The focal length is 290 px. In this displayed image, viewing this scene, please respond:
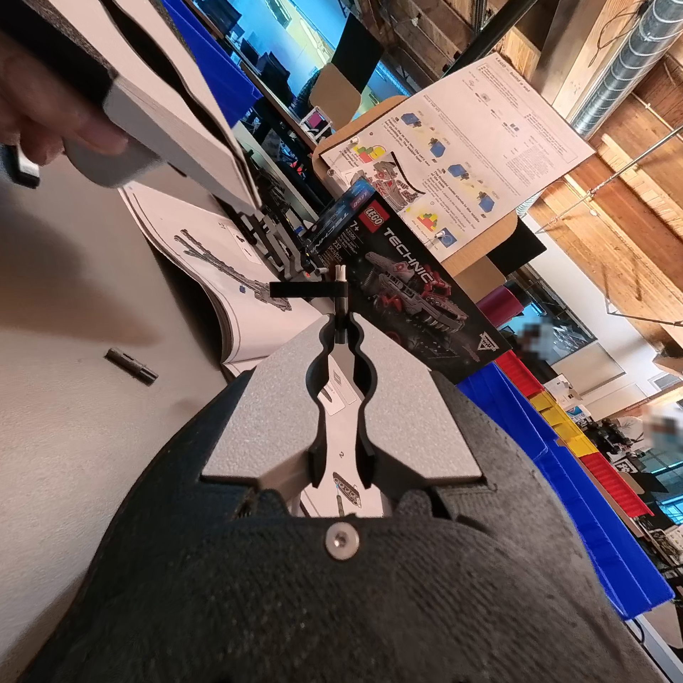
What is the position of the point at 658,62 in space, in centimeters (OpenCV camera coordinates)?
(291.8, -256.2, 263.4)

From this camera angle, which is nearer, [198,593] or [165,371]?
[198,593]

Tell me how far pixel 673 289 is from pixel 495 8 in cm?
450.8

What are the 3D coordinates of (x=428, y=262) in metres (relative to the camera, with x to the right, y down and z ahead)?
(0.109, -0.100, 0.362)

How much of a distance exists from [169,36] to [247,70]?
2.511 m

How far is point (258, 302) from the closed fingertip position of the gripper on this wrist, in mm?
87

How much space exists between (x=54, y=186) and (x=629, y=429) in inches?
196.13

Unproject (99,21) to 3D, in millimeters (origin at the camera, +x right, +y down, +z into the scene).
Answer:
(-82, -108, 97)

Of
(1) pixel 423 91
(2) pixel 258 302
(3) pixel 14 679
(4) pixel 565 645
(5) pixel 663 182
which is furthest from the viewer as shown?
(5) pixel 663 182

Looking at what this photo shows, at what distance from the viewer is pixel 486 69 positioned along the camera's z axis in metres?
0.557

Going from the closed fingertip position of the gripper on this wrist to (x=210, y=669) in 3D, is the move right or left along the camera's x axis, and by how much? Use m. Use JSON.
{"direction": "left", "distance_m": 0.017}

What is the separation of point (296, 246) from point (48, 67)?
0.234m

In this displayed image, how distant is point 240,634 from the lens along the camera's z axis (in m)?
0.040

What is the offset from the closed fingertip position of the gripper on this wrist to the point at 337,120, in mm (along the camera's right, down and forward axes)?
(-28, -1391, 1667)

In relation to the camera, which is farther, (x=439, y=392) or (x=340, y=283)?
(x=340, y=283)

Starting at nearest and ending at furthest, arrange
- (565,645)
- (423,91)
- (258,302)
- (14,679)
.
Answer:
(565,645) < (14,679) < (258,302) < (423,91)

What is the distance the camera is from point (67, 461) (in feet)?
0.336

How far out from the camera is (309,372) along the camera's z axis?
9.4 cm

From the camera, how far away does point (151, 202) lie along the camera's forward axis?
0.778 feet

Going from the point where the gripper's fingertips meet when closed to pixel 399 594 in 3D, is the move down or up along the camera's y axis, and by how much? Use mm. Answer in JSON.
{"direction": "down", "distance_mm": 53}

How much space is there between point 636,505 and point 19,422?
2395 mm

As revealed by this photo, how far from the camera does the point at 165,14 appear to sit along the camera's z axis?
12.8cm

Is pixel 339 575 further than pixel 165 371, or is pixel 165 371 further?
pixel 165 371

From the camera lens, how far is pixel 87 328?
13.6cm

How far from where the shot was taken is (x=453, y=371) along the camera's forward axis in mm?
385

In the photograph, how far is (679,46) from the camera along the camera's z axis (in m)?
2.134

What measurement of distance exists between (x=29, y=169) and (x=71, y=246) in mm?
50
